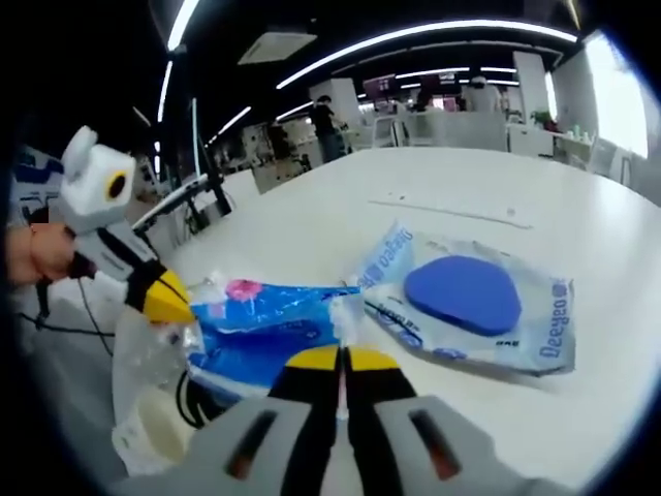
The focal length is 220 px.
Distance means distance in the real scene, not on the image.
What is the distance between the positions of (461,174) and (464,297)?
1.334 ft

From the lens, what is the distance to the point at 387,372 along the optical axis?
0.09m

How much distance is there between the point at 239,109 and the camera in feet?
14.01

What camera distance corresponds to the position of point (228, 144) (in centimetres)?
460.0

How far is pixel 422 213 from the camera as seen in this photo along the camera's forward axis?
12.54 inches

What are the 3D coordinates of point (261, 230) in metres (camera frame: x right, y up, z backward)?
(-0.159, 0.042, -0.419)

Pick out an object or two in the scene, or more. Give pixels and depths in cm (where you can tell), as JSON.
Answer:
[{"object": "crumpled clear plastic sheet", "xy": [153, 357]}, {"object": "flat clear pouch", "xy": [469, 310]}, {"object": "blue bag", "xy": [263, 331], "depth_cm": 14.0}]

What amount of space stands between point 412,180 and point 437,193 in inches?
4.14

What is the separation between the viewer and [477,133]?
82.2 cm

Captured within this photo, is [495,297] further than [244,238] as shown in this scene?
No

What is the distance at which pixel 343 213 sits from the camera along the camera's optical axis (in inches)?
15.24

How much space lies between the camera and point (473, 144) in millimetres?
864

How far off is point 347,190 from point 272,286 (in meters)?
0.36

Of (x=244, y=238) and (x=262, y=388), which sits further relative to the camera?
(x=244, y=238)

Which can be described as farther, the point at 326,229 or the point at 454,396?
the point at 326,229

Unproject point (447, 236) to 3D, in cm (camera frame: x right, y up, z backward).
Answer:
(13.9, 2.0, -25.6)

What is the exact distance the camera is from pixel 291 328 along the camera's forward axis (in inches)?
5.52

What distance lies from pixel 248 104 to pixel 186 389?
242.68 inches
